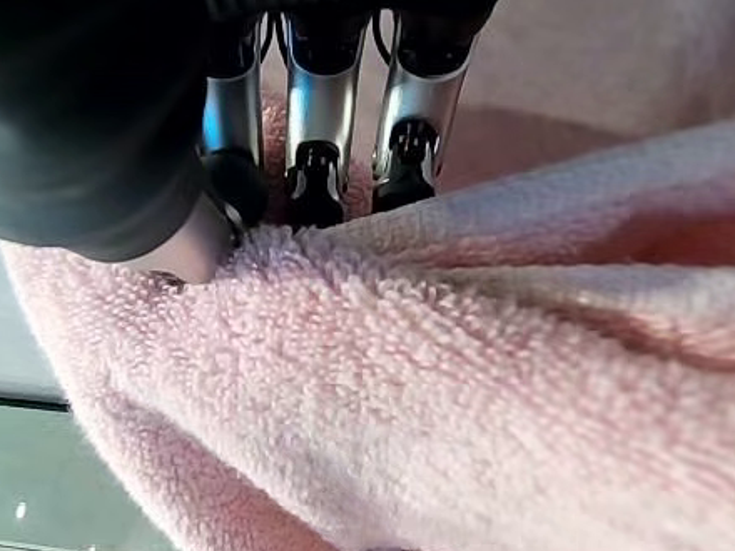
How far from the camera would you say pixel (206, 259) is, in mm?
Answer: 87 millimetres
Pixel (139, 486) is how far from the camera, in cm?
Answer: 11.3 centimetres
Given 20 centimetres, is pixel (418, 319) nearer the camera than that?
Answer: Yes
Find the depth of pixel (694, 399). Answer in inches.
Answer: 4.0 inches
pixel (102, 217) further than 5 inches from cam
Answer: No
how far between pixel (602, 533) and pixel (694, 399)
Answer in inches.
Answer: 1.3 inches
